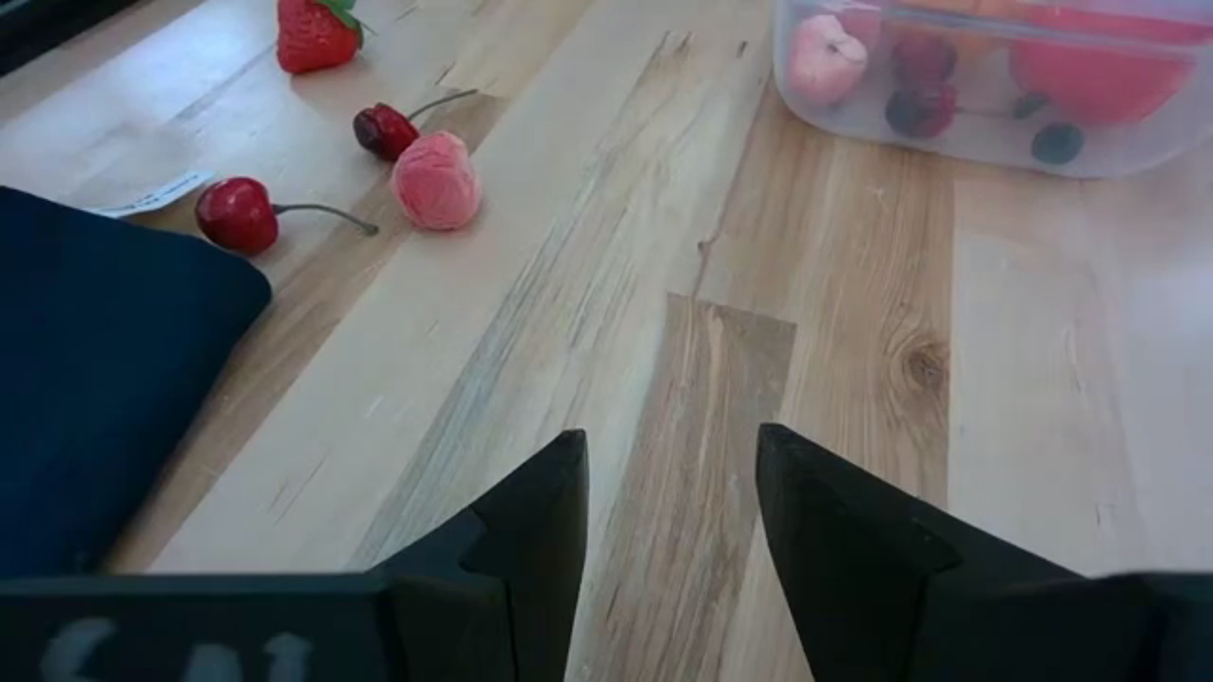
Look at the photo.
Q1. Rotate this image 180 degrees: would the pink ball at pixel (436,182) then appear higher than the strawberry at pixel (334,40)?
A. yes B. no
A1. A.

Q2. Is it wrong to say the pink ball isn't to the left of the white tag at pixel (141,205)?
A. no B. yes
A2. A.

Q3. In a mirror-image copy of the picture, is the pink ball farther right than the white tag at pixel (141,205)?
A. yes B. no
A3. B.

